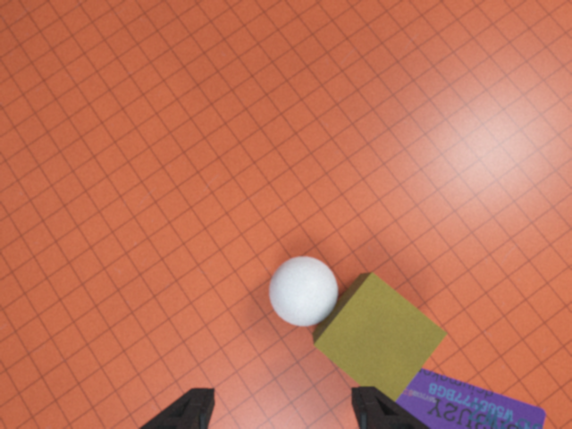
Looking at this photo, what's the depth of the ball at pixel <303, 290>? Answer: 22.9 cm
Looking at this photo, what's the depth of the point at <493, 326>? Answer: 26.0 cm
Looking at this photo, what's the depth of the point at <419, 278>? Answer: 26.6 cm
Looking at this photo, what's the depth of the point at <197, 342>? Answer: 26.6 cm
Looking at this photo, what's the depth of the cube at pixel <377, 336>? Answer: 21.5 cm
Looking at this photo, what's the depth of the point at <500, 315>? Answer: 26.1 cm
